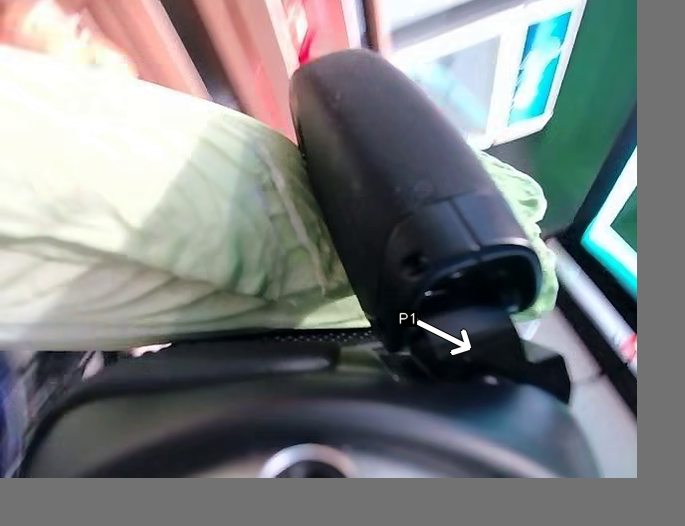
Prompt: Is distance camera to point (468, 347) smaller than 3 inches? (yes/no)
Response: yes

